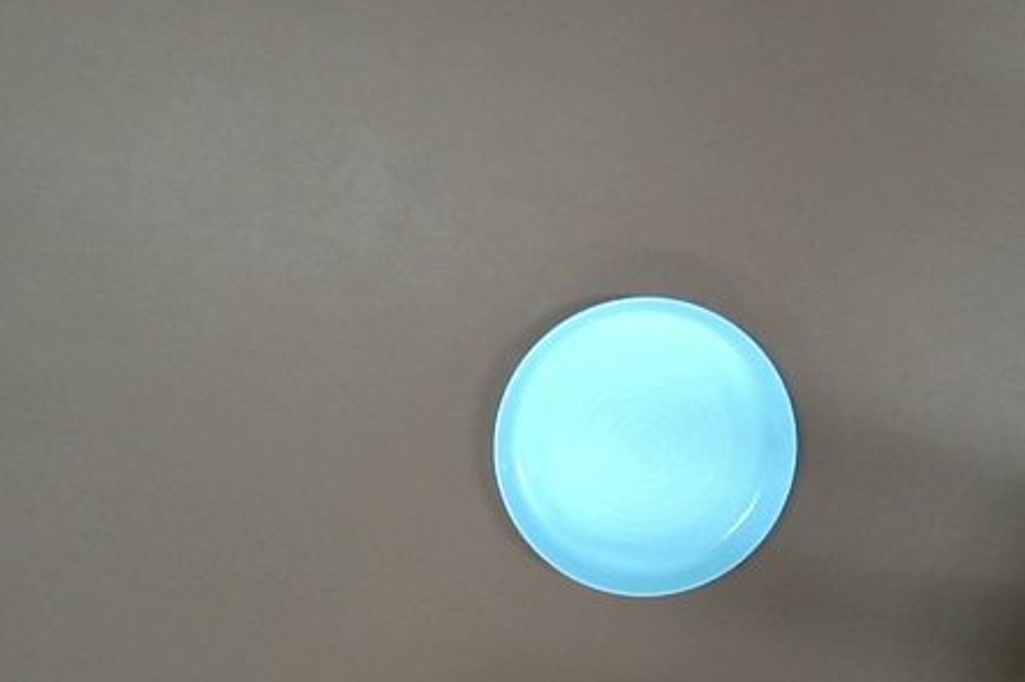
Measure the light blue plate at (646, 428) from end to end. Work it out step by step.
Real size: about 18.5 cm
Edges: (496, 447), (794, 447)
Apparent size = 794 - 496 = 298 px
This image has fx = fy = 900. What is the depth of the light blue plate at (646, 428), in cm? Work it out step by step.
Depth = focal length * real size / apparent size = 900 * 18.5 / 298 = 55.9 cm
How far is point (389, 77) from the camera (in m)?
0.54
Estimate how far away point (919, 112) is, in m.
0.55
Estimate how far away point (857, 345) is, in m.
0.57
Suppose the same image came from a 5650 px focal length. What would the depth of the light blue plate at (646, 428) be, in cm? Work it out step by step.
Depth = focal length * real size / apparent size = 5650 * 18.5 / 298 = 350.8 cm
